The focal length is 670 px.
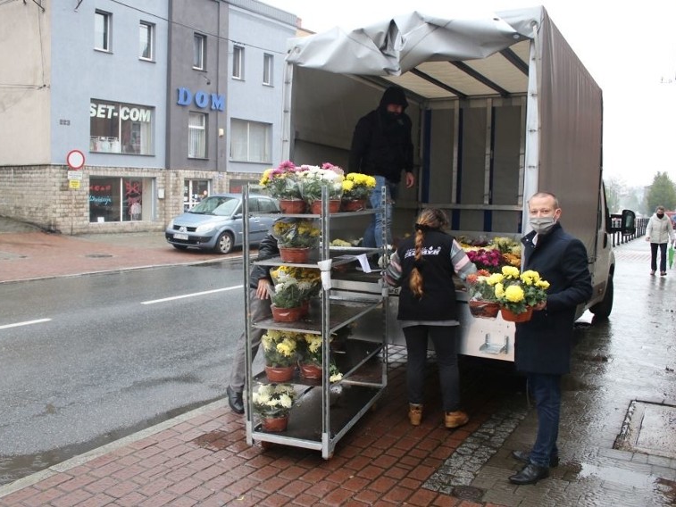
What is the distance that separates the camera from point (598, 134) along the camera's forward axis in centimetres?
870

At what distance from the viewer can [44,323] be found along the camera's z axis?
30.6 ft

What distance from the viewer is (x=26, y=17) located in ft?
75.7

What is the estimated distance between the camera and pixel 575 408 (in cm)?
595

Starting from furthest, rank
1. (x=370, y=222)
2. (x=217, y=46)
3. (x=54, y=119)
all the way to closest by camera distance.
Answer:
(x=217, y=46) → (x=54, y=119) → (x=370, y=222)

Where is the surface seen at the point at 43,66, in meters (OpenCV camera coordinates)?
(-10.01, -6.35, 22.60)

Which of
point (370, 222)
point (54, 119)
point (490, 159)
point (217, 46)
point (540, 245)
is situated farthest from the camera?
point (217, 46)

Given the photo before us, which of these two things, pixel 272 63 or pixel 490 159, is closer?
pixel 490 159

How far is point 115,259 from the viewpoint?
705 inches

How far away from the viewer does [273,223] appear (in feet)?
16.0

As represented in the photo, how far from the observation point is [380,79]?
761 cm

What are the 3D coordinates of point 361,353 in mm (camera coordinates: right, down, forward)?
(201, 865, 5828)

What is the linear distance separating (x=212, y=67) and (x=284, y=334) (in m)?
25.0

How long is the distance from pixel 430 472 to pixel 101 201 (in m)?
21.9

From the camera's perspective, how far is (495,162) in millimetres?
9096

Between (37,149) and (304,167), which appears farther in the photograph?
(37,149)

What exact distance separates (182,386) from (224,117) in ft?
77.0

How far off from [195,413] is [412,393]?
183 cm

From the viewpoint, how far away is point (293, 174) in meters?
4.80

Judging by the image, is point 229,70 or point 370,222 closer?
point 370,222

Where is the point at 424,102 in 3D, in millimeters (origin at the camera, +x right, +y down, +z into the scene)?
(1173, -2051, 9097)

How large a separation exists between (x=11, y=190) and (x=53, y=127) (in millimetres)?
3431

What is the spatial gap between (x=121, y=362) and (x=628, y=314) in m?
8.21
